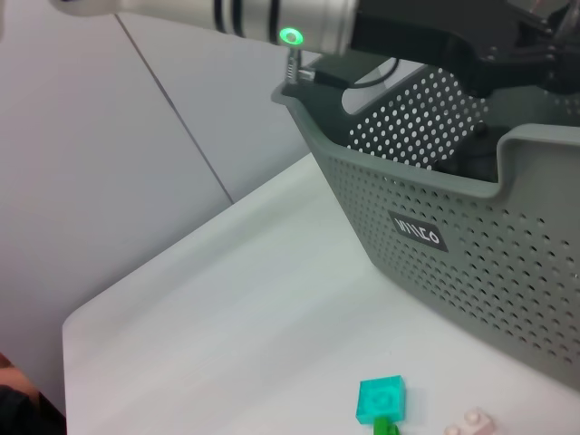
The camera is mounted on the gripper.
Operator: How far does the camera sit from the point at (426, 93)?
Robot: 544 millimeters
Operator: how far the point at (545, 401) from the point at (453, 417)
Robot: 57 millimeters
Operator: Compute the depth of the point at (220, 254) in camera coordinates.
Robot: 719 millimeters
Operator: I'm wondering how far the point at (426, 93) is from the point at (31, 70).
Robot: 508 millimeters
